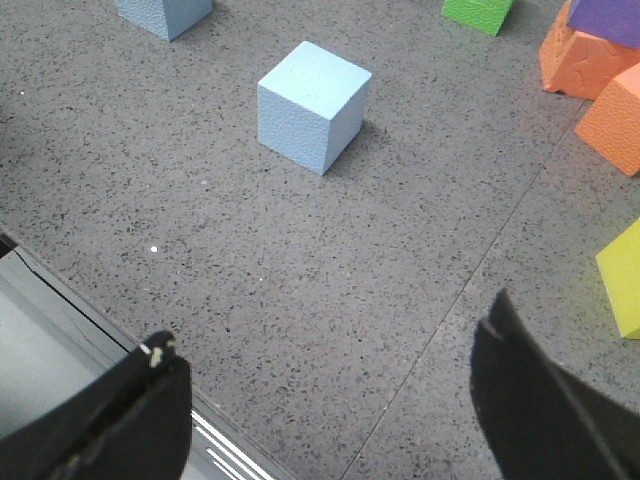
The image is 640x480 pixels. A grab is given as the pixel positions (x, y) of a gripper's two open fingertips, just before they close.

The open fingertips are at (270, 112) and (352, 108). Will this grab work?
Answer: No

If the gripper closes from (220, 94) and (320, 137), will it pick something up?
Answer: No

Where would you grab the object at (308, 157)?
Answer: [[252, 115], [368, 105]]

